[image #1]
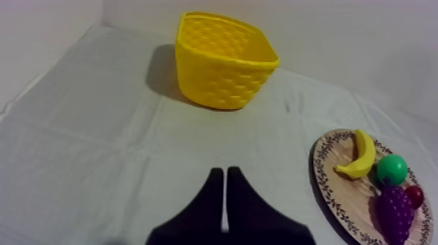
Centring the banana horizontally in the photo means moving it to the left.
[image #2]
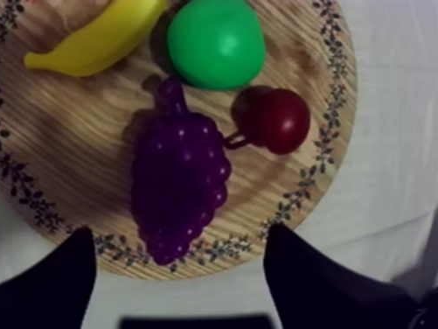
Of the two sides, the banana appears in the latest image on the left.
